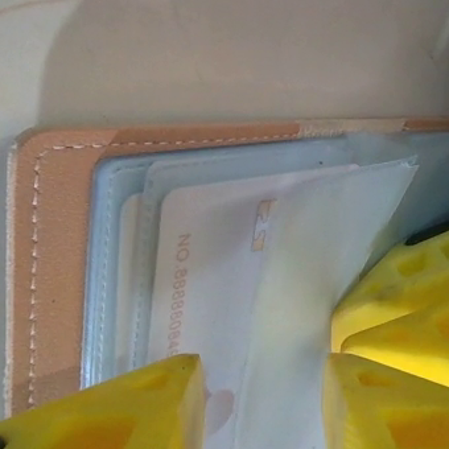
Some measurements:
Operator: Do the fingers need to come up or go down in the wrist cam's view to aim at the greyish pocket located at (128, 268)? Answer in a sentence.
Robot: Judging by the wrist camera, the tool tip reaches alignment with the greyish pocket located at (128, 268) by moving up.
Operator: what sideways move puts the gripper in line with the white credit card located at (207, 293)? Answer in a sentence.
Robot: In the left-right direction, the white credit card located at (207, 293) is displaced from the claw by 1.2 centimetres left.
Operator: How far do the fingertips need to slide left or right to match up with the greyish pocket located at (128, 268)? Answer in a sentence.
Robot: The lateral shift required before the jaws line up with the greyish pocket located at (128, 268) is 2.5 centimetres left.
